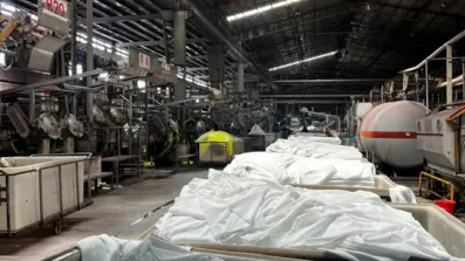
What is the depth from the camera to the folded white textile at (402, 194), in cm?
364.6
